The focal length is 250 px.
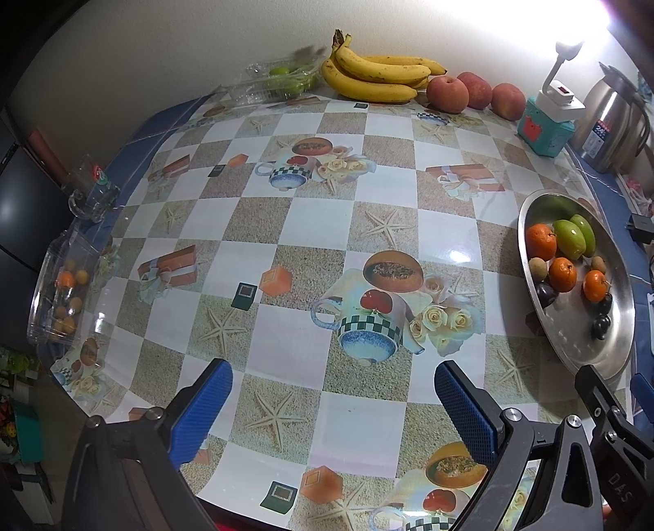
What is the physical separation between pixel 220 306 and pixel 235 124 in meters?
0.32

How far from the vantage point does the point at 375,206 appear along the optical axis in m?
0.24

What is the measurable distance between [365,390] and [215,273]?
0.579ft

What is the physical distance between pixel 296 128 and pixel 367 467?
40.6cm

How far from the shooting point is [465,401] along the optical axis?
7.7 centimetres

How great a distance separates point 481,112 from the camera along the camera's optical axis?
1.033ft

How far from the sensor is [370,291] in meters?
0.21

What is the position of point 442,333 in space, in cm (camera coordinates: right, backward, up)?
(9.2, -19.0, -3.8)

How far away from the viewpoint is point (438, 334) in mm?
190

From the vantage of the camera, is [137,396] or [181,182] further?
[181,182]

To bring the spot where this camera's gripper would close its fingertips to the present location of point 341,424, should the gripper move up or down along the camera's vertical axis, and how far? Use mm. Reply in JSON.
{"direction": "down", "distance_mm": 69}

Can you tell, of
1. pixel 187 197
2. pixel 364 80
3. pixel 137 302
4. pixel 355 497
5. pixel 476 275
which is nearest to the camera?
pixel 355 497

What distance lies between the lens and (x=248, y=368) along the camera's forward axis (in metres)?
0.19

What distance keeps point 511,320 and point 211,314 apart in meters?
0.28

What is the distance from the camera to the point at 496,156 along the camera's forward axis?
0.856ft

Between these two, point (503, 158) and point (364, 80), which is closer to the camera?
point (503, 158)

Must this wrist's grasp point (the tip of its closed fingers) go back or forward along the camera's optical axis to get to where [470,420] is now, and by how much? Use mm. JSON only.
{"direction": "back", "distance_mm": 59}

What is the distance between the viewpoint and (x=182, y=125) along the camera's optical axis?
15.07 inches

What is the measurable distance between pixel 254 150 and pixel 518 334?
1.254 feet

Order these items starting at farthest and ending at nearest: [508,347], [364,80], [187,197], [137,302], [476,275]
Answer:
[364,80], [187,197], [137,302], [476,275], [508,347]

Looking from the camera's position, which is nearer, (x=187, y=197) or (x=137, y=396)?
(x=137, y=396)

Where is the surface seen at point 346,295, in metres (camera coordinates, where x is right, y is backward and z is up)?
(0.013, -0.209, -0.007)

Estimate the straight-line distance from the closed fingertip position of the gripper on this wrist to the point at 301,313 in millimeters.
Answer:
80

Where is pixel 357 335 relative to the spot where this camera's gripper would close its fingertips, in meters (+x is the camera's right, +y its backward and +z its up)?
(0.021, -0.065, -0.003)

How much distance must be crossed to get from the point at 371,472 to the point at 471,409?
0.13 metres

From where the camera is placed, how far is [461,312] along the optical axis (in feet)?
0.64

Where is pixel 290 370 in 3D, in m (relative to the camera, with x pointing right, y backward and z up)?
(-0.032, -0.189, -0.066)
